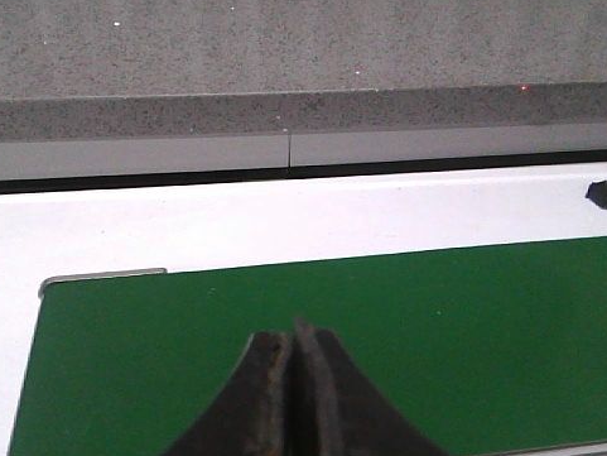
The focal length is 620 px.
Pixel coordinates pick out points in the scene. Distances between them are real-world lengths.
**Question:** Determine the distance from pixel column 101, row 310 to pixel column 157, row 363. Round it.
**Answer:** 6cm

**Question:** Are the camera and pixel column 157, row 363 separated by more than 60cm?
**Answer:** no

**Question:** Ranking pixel column 288, row 346 and pixel column 569, row 412 by distance from the camera, which comes out farther?
**Answer:** pixel column 569, row 412

**Question:** which one closer to camera, pixel column 30, row 171 or pixel column 101, row 310?
**Answer:** pixel column 101, row 310

